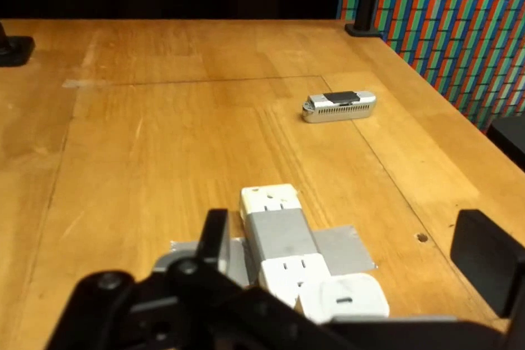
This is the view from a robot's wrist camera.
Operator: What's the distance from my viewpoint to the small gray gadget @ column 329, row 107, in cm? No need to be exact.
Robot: 45 centimeters.
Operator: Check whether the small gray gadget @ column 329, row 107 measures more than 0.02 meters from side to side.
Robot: Yes.
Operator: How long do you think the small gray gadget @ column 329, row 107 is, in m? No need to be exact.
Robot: Estimated 0.09 meters.
